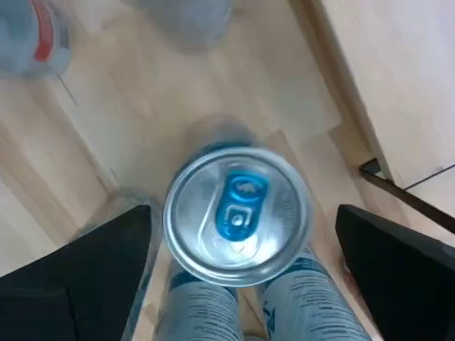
Operator: Determine whether the blue can near x=236, y=217 is within 0.02 m of the end-effector fingertips.
Robot: Yes
